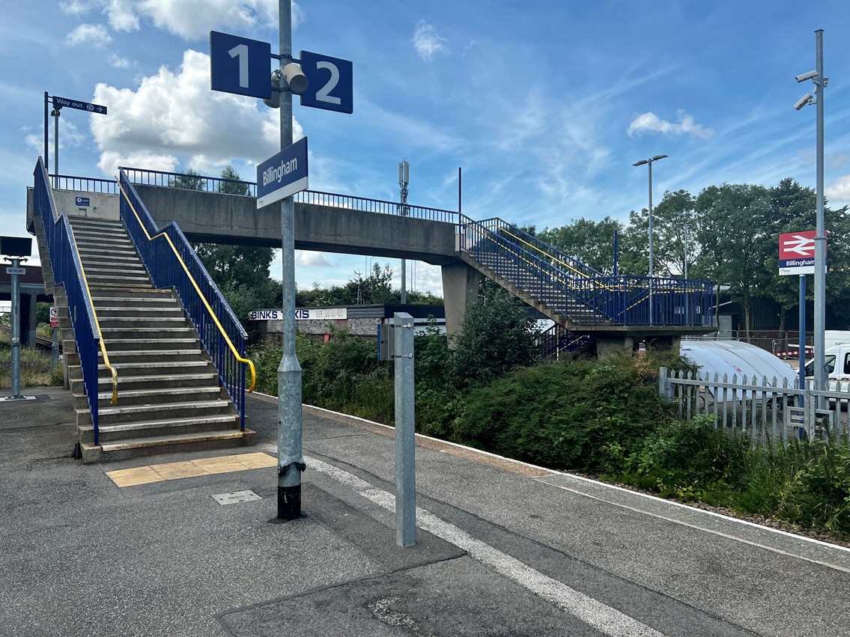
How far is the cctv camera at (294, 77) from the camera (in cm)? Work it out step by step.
Edges: (285, 64), (303, 92)
Actual size ≈ 29.6 cm
Apparent size = √((303 - 285)² + (92 - 64)²) = 33 px
Focal length ≈ 620 px
Distance from the camera = focal length × actual size / apparent size = 620 × 29.6 / 33 = 556.1 cm
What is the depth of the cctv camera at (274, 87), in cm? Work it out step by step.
Edges: (274, 70), (273, 108)
Actual size ≈ 35.6 cm
Apparent size = √((274 - 273)² + (108 - 70)²) = 38 px
Distance from the camera = focal length × actual size / apparent size = 620 × 35.6 / 38 = 580.8 cm
